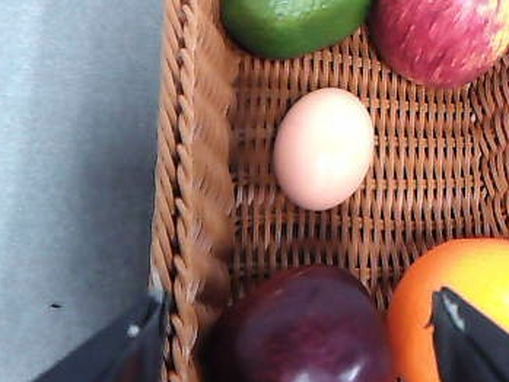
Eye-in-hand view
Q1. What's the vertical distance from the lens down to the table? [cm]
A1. 29.6 cm

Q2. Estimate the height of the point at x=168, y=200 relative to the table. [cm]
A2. 6.4 cm

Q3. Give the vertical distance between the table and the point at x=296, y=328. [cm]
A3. 7.0 cm

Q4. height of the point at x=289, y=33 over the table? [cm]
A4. 4.9 cm

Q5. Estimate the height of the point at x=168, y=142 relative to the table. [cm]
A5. 6.3 cm

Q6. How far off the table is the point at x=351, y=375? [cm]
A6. 6.9 cm

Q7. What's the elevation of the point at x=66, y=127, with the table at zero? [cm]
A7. 0.0 cm

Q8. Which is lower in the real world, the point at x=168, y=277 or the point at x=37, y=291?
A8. the point at x=37, y=291

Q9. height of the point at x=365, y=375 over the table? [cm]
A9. 6.7 cm

